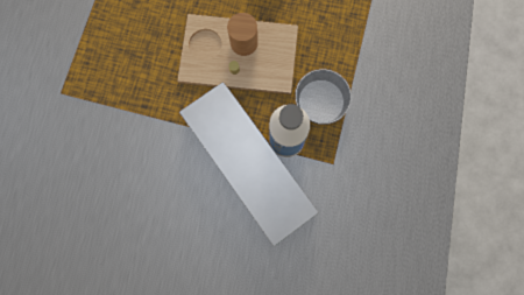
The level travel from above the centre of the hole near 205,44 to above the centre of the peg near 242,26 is 6.1cm.
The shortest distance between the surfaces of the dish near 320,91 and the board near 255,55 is 1.0cm.
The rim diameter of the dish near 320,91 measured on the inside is 8.1cm.
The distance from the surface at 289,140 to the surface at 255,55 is 19.7cm.
